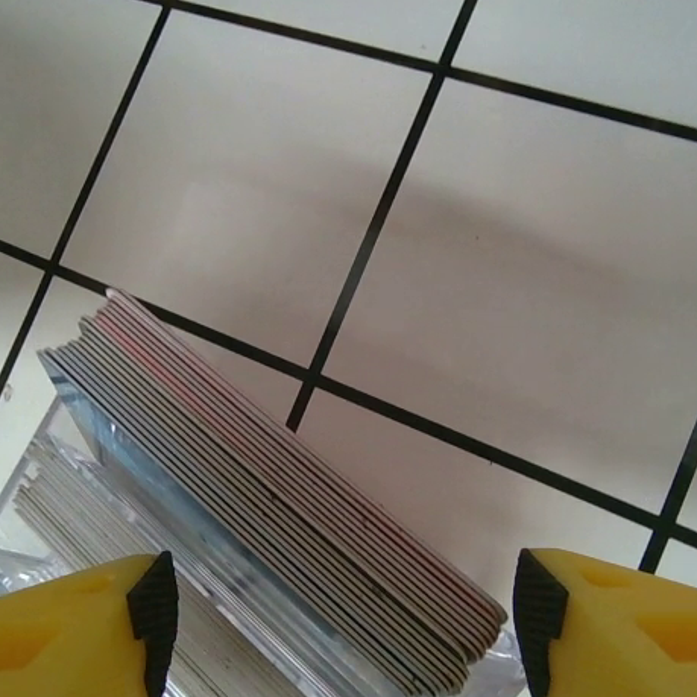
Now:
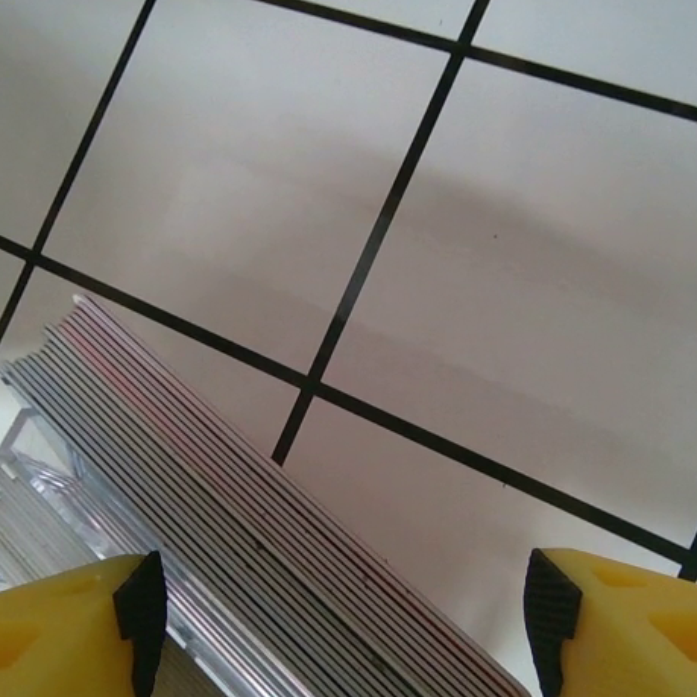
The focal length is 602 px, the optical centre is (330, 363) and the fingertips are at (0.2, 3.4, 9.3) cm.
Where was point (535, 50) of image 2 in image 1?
[512, 71]
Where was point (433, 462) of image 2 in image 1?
[425, 443]
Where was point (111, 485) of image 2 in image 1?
[146, 451]
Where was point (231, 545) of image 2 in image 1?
[251, 498]
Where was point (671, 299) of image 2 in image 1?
[639, 296]
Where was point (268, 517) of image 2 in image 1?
[282, 474]
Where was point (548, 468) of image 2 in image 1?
[530, 448]
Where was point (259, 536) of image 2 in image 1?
[274, 490]
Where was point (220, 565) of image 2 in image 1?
[242, 515]
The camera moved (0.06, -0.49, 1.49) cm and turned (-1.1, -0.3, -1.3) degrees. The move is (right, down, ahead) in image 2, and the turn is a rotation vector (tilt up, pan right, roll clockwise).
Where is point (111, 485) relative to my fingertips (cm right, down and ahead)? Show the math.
In image 1: (146, 451)
Lens distortion: small
With the camera's turn undone = (146, 451) rotated by (1.1, 0.3, 1.3) degrees = (148, 435)
Shift in y = 435 - 485 = -50 px
Pixels from centre = 435 - 363 = 72 px
Depth = (focal length * move down - pixels from centre * move ahead) / shift = (602 * (-0.49) - 72 * 1.49) / (-50) = (-294.98 - 107.28) / (-50) = -402.26 / (-50) = 8.0 cm
Right of the camera = (x - centre x) * depth / focal length = (111 - 330) * 8.0 / 602 = -2.9 cm
Down from the camera = (y - centre y) * depth / focal length = (485 - 363) * 8.0 / 602 = 1.6 cm
Offset = (right, down, depth) - fingertips = (-2.9, 1.6, 8.0) - (0.2, 3.4, 9.3) = (-3.1, -1.8, -1.3) cm
Between the fingers? no
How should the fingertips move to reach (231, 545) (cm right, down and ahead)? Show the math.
In image 1: (251, 498)
Lens distortion: small
With the camera's turn undone = (251, 498) rotated by (1.1, 0.3, 1.3) degrees = (252, 484)
Shift in y = 484 - 545 = -61 px
Pixels from centre = 484 - 363 = 121 px
Depth = (focal length * move down - pixels from centre * move ahead) / shift = (602 * (-0.49) - 121 * 1.49) / (-61) = (-294.98 - 180.29) / (-61) = -475.27 / (-61) = 7.8 cm
Right of the camera = (x - centre x) * depth / focal length = (231 - 330) * 7.8 / 602 = -1.3 cm
Down from the camera = (y - centre y) * depth / focal length = (545 - 363) * 7.8 / 602 = 2.4 cm
Offset = (right, down, depth) - fingertips = (-1.3, 2.4, 7.8) - (0.2, 3.4, 9.3) = (-1.5, -1.0, -1.5) cm
Between the fingers? maybe
